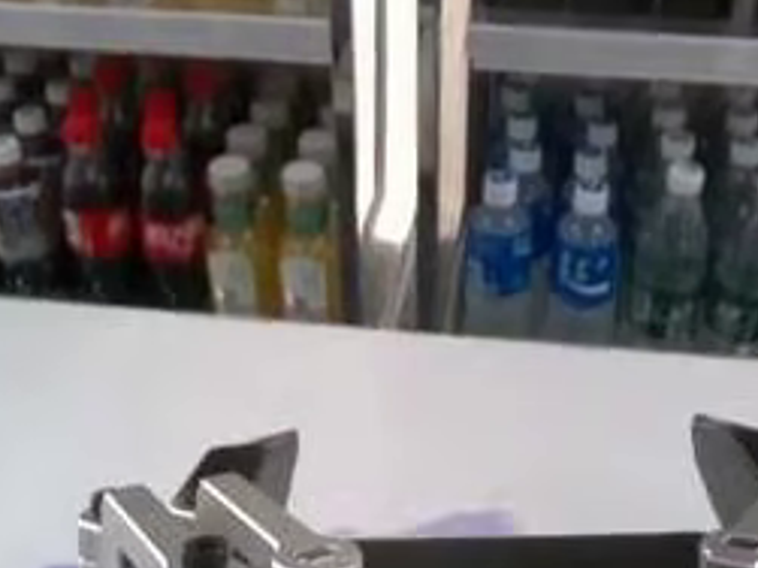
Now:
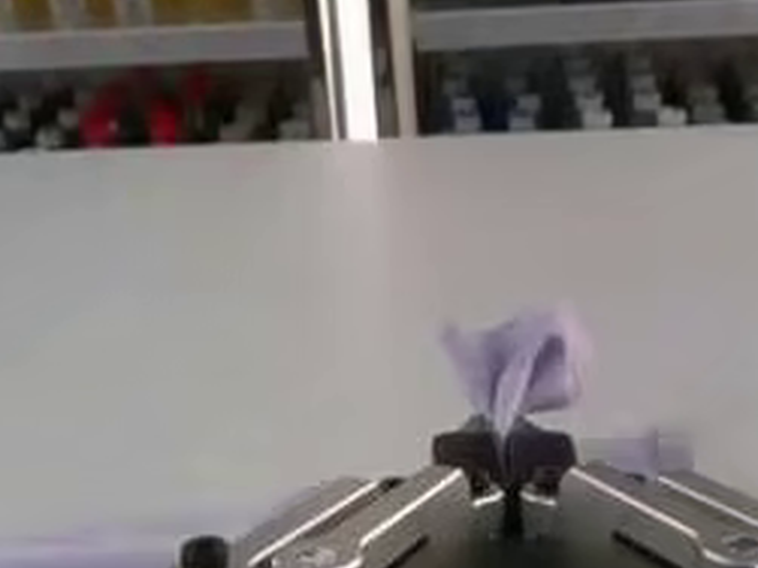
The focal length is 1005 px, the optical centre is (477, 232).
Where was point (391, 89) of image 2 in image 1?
[436, 112]
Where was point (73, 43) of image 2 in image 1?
[53, 19]
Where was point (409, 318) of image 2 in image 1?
out of view
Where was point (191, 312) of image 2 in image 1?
out of view
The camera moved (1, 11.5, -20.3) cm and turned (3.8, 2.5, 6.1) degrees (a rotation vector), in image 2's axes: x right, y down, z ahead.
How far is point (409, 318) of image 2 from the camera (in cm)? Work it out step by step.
Same point in image 1: out of view, so can't triangulate
Depth by eye ≈ 39.0 cm
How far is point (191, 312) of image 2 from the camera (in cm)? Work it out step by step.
Same point in image 1: out of view, so can't triangulate
Depth by eye ≈ 40.1 cm
